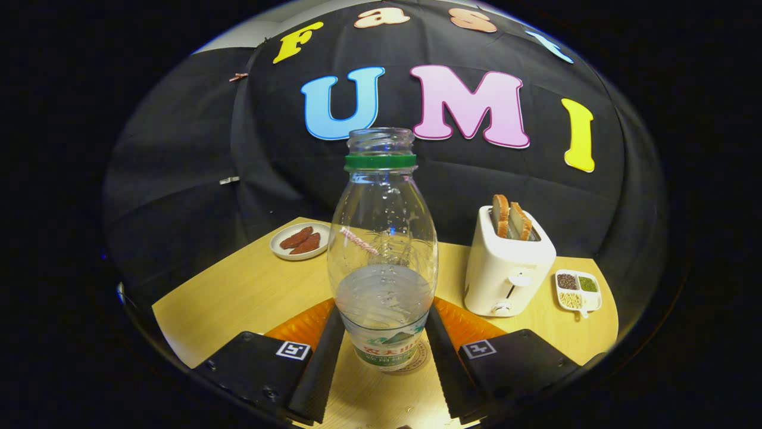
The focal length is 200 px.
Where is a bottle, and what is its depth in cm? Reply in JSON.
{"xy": [382, 237], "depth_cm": 8.4}
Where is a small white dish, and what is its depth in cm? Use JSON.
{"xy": [321, 228], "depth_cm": 60.9}
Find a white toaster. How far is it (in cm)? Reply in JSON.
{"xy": [509, 263], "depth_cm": 21.4}
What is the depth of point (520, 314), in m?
0.255
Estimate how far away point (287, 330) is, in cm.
8.5
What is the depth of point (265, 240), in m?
0.576
